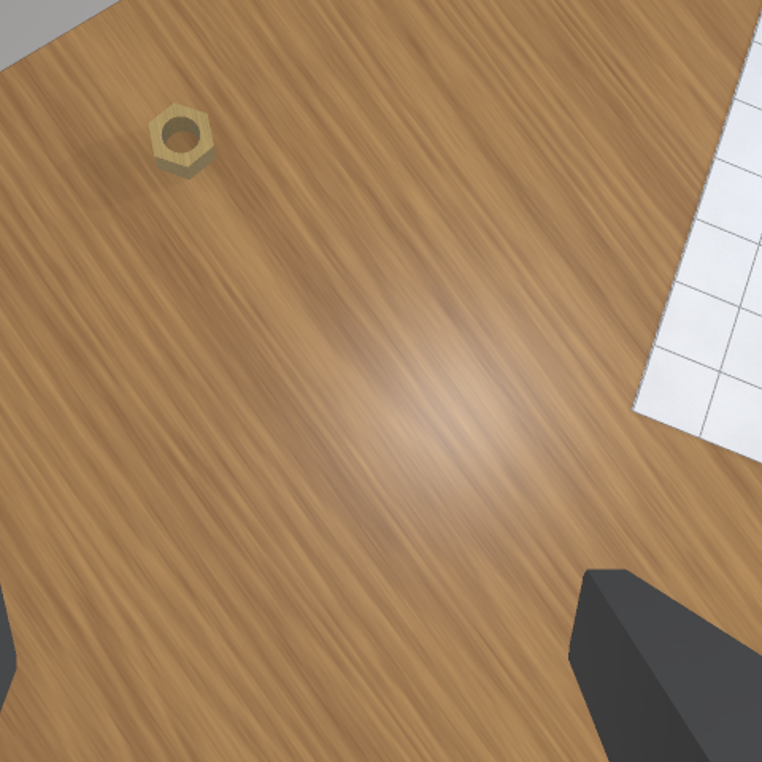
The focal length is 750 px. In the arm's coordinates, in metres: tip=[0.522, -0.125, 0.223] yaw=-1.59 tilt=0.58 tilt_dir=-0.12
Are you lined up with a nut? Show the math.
Nut: pixel (175, 124)
Where the gripper would land: (261, 531)
Offset right in the image: about -0.036 m
Offset up in the image: about 0.175 m
Image right, in the arm's axes = (cos(yaw), sin(yaw)) = (cos(-1.59), sin(-1.59)) = (-0.019, -1.000)
Image up, in the arm's axes = (-sin(yaw), cos(yaw)) = (1.000, -0.019)
Move = offset right * image right + offset up * image up = -0.036 * (-0.019, -1.000) + 0.175 * (1.000, -0.019) = (0.176, 0.033) m
New position = tip + move = (0.522, -0.125) + (0.176, 0.033) = (0.698, -0.092) m
Length of the move = sqrt(0.176^2 + 0.033^2) = 0.179 m
Lined up (within 0.02 m)? 0.179 >= 0.02, so no
